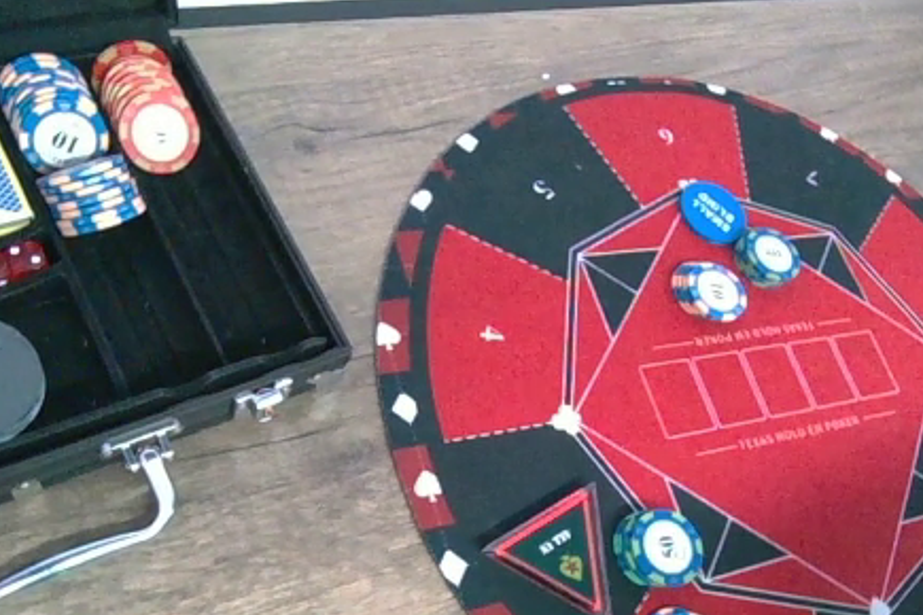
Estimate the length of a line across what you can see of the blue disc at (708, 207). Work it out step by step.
Physical size ~ 4.6 cm
Endpoints: (687, 186), (736, 236)
Apparent size = sqrt((736 - 687)**2 + (236 - 186)**2) = 70 px
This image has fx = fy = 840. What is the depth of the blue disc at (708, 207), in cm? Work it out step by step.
Distance from the camera = focal length * physical size / apparent size = 840 * 4.6 / 70 = 55.2 cm
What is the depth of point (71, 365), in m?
0.37
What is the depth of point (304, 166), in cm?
46.6
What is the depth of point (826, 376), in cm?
52.1
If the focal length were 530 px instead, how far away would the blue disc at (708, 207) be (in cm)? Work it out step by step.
Distance from the camera = focal length * physical size / apparent size = 530 * 4.6 / 70 = 34.8 cm
